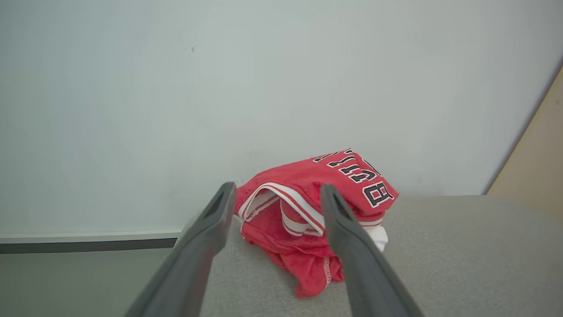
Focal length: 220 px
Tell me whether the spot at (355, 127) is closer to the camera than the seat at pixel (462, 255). no
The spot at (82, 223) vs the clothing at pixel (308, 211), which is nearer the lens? the clothing at pixel (308, 211)
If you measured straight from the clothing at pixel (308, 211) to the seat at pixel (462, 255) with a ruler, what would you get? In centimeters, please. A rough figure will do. 30 centimeters
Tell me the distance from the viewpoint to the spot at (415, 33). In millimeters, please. 580 millimeters
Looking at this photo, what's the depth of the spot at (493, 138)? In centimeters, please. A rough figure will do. 87 centimeters
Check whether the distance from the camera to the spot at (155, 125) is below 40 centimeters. no
